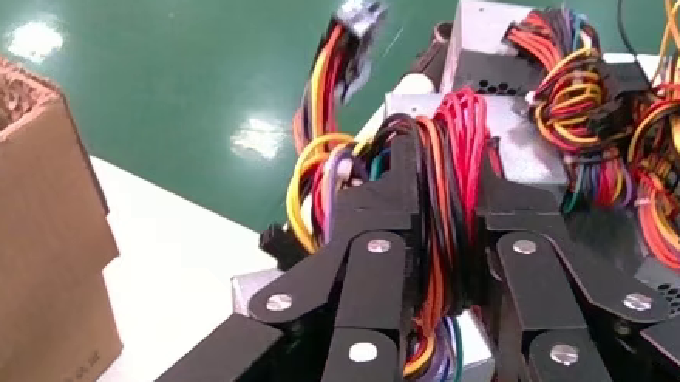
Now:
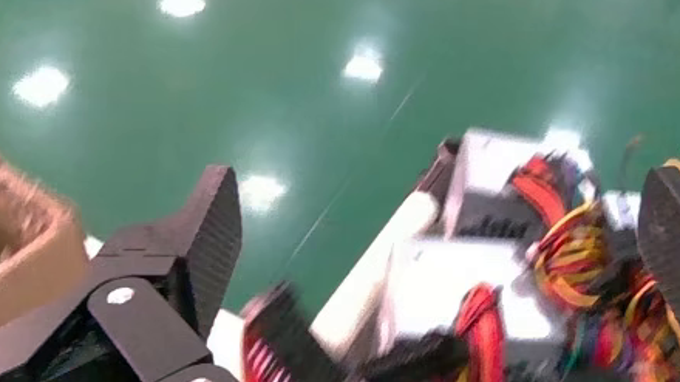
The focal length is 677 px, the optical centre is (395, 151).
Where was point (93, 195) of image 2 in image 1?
[92, 133]
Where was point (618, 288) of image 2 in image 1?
[620, 124]
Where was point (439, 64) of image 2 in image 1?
out of view
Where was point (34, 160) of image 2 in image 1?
hidden
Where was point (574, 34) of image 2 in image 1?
out of view
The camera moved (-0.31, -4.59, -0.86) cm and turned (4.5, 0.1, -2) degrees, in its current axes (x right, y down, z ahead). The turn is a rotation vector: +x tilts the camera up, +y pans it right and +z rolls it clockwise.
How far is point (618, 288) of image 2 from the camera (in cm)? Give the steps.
Same point in image 1: (620, 124)
Lens distortion: small
Corrected for the turn = (620, 124) rotated by (-4.5, -0.1, 2) degrees = (619, 185)
Parallax in y = 185 - 288 = -103 px
Pixels from centre = 185 - 151 = 34 px
Depth = (focal length * move down - pixels from centre * move ahead) / parallax = (677 * (-4.59) - 34 * (-0.86)) / (-103) = (-3107.43 - (-29.24)) / (-103) = -3078.19 / (-103) = 29.9 cm
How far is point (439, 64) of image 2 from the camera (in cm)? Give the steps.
Same point in image 1: out of view, so can't triangulate
Depth: about 210.3 cm
